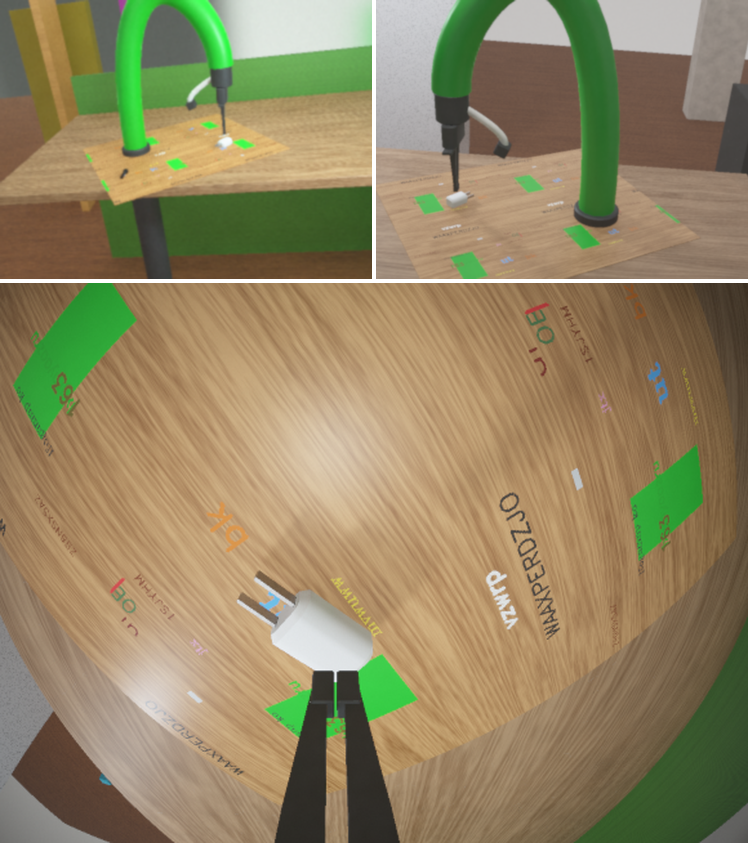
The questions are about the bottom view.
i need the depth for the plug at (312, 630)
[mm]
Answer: approx. 121 millimetres
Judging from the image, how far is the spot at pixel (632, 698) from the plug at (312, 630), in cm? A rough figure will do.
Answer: approx. 28 centimetres
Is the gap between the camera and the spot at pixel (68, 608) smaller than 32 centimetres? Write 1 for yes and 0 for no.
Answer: 1
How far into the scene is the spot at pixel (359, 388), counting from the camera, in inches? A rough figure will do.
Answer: approx. 4 inches
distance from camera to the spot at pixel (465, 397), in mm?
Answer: approx. 111 millimetres
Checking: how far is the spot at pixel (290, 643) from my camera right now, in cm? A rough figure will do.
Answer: approx. 12 centimetres
